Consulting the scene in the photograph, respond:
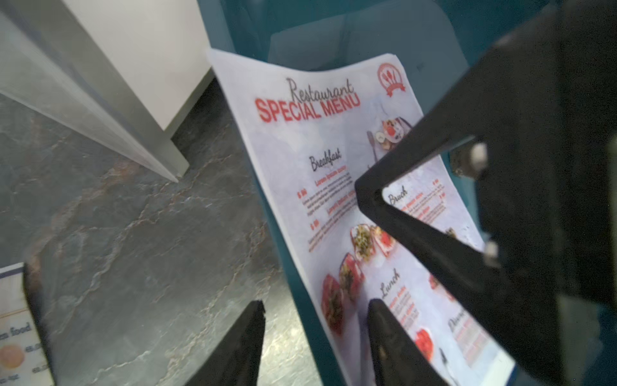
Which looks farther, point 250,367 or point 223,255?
point 223,255

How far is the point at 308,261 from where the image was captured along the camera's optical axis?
84 mm

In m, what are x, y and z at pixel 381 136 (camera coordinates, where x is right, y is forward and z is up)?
(0.043, 0.133, 0.031)

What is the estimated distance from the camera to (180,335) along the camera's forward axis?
13.8 cm

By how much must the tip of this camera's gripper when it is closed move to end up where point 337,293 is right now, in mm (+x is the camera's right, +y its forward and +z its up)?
(11, -5, 10)

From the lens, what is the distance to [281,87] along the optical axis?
3.72 inches

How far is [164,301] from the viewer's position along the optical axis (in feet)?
0.453

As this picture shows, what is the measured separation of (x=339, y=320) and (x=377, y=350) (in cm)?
1.7

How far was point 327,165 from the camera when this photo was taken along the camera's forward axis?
0.103 metres

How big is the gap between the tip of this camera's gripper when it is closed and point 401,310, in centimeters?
5.2

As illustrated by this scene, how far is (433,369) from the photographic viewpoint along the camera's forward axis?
60mm

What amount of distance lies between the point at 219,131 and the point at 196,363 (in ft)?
0.464

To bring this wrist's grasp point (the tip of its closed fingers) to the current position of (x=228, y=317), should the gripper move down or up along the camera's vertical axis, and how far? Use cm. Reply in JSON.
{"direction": "down", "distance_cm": 2.7}

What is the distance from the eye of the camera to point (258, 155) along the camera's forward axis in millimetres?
80

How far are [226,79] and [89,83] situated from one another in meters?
0.037

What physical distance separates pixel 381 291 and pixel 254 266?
0.081 meters

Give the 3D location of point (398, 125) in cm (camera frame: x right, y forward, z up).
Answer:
(5.7, 14.3, 4.0)

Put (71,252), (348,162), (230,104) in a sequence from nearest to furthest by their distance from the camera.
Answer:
(230,104)
(348,162)
(71,252)

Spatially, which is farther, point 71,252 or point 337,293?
point 71,252

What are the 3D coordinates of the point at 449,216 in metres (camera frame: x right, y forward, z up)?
(0.094, 0.148, -0.017)

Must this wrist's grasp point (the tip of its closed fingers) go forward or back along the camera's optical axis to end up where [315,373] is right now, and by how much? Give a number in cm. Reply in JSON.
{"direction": "forward", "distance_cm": 5.0}

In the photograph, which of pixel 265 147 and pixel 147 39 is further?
pixel 147 39

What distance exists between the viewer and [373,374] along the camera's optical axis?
0.093 m

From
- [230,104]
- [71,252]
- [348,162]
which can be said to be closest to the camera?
[230,104]

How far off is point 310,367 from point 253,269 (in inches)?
2.86

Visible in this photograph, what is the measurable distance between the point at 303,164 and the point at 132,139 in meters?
0.069

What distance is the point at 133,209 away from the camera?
0.455ft
